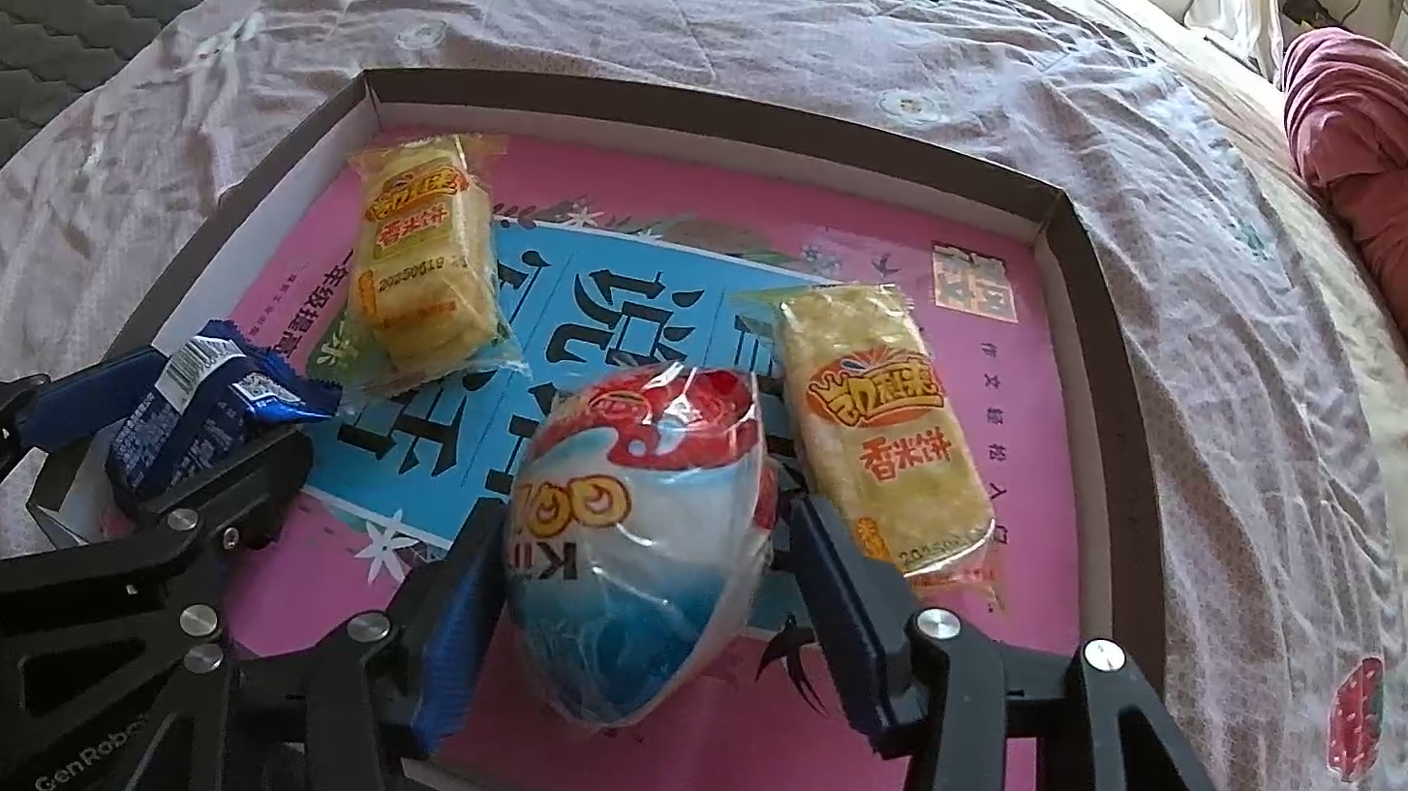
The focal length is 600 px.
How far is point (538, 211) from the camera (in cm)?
20.3
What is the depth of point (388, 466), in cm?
14.5
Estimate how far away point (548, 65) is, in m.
0.257
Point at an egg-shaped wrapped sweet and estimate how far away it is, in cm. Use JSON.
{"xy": [645, 532], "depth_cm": 8.7}
